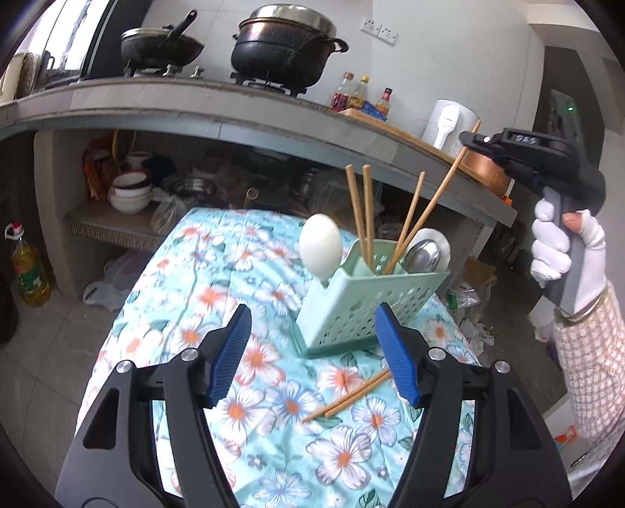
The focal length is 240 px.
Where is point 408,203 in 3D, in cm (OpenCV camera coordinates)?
(42.6, -20.4, 101.4)

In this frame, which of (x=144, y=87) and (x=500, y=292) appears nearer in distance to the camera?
(x=144, y=87)

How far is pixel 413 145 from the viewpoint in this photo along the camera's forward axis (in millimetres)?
484

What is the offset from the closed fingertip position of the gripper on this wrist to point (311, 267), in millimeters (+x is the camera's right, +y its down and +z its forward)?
(-2, -16, 105)

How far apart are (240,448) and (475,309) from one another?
5.624 ft

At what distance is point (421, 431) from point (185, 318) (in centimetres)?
27.3

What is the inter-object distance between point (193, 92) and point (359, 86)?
747 millimetres

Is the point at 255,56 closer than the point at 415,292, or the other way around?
the point at 415,292

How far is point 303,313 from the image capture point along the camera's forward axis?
0.289 m

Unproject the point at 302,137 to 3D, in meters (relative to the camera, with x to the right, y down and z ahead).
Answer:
(-0.024, -0.222, 0.445)

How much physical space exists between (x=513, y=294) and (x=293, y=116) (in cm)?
336.1

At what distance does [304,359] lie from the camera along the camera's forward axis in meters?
0.271

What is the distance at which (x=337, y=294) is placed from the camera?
22.5 cm

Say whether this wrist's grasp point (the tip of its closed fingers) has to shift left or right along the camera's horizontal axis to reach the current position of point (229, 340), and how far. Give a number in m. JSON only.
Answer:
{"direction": "left", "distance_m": 0.032}

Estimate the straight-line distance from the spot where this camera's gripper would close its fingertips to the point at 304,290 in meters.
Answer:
0.248

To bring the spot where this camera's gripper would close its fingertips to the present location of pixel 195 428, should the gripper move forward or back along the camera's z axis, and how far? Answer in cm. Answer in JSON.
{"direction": "back", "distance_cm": 8.8}

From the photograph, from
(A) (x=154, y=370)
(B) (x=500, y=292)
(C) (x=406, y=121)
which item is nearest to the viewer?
(A) (x=154, y=370)

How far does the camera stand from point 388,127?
18.37 inches

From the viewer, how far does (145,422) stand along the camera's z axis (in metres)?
0.048

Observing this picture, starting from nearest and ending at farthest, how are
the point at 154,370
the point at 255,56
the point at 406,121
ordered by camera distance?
the point at 154,370
the point at 255,56
the point at 406,121

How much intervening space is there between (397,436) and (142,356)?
29.6cm

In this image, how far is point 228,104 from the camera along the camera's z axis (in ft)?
1.250

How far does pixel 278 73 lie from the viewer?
19.12 inches

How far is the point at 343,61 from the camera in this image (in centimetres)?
80.3

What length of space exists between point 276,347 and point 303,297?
104mm

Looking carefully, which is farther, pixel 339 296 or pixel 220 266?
pixel 220 266

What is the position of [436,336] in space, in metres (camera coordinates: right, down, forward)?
(0.223, 0.159, 0.374)
